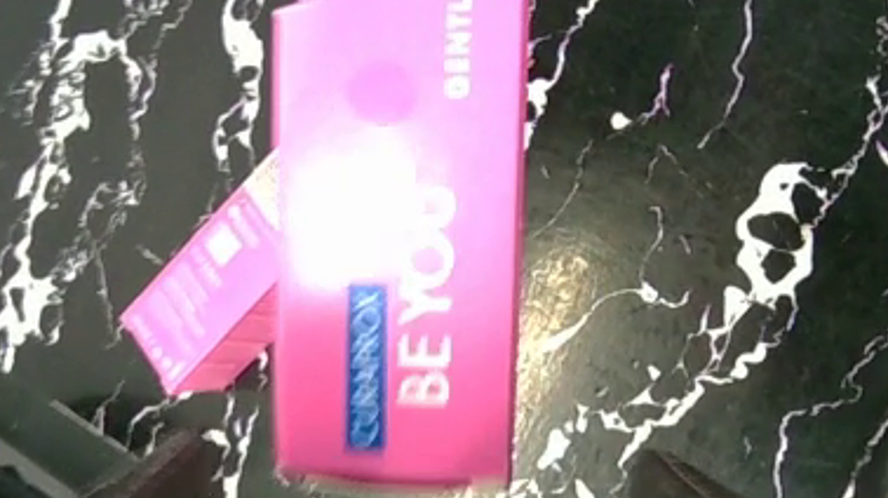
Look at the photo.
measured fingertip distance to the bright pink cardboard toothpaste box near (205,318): 20.2 cm
